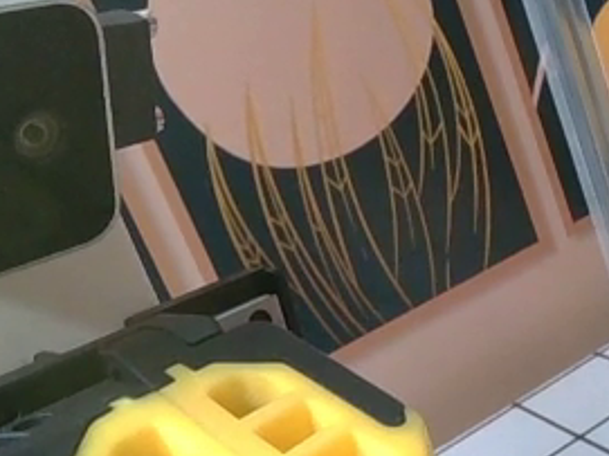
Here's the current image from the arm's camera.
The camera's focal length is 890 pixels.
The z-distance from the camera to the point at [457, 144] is 84.0 centimeters.
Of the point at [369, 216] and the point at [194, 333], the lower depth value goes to the point at [194, 333].
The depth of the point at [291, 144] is 79.0 centimeters.
